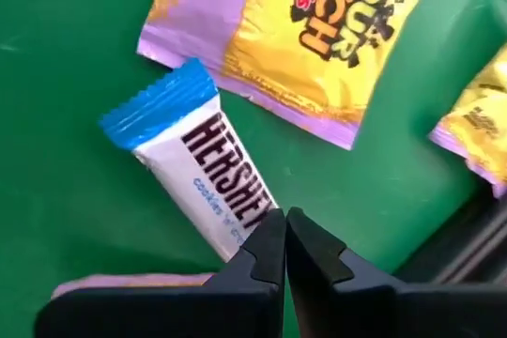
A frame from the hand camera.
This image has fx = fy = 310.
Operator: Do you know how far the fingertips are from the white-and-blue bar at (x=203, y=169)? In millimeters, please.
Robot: The gap between the jaw tips and the white-and-blue bar at (x=203, y=169) is about 37 millimeters.
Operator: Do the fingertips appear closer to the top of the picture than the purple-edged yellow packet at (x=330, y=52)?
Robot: No.
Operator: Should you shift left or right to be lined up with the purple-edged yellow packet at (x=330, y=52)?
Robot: For alignment with the purple-edged yellow packet at (x=330, y=52), the direction of travel is right.
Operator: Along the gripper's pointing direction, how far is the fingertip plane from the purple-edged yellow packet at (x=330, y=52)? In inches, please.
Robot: The gripper's remaining advance to be level with the purple-edged yellow packet at (x=330, y=52) is 0.3 inches.
